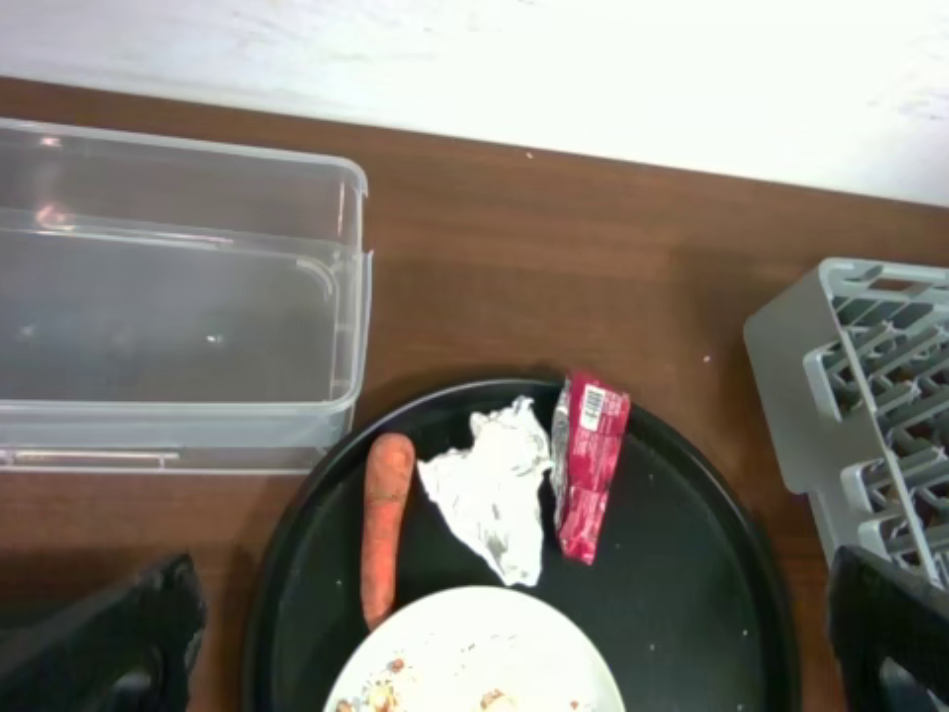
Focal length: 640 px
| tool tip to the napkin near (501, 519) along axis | 27.2 cm. |
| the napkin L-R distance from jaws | Left: 1.2 cm. |
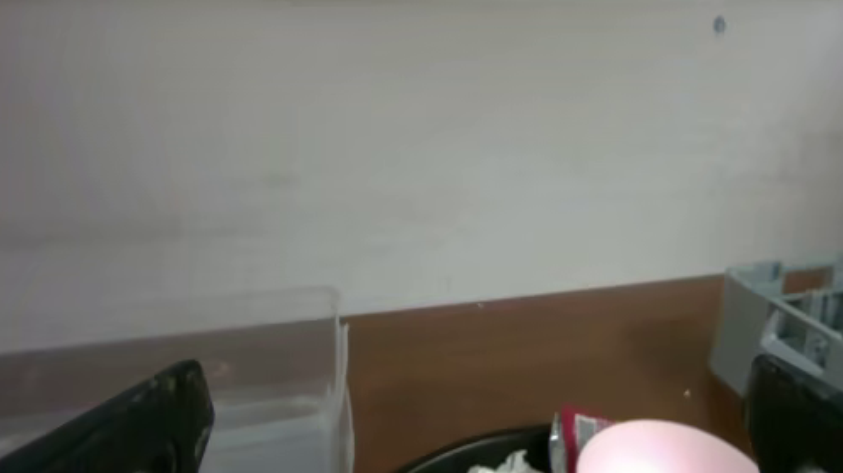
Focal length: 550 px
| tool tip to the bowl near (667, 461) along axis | 18.8 cm. |
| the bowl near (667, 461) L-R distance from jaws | Right: 12.9 cm. |
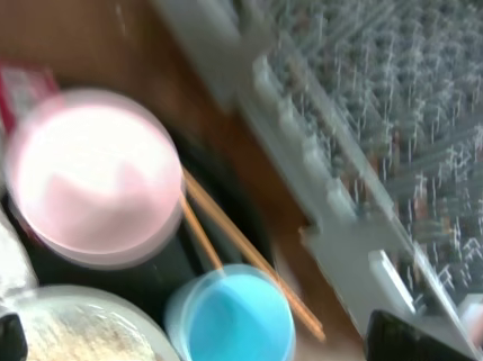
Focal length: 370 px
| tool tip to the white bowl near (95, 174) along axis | 21.3 cm. |
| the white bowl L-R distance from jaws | Left: 8.5 cm. |
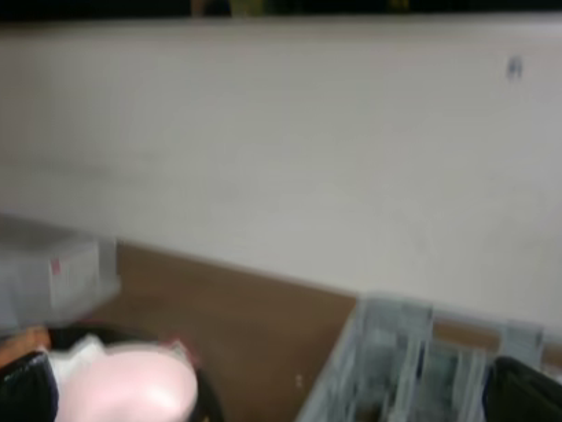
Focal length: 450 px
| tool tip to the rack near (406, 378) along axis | 23.0 cm. |
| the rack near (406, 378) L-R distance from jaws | Right: 12.6 cm. |
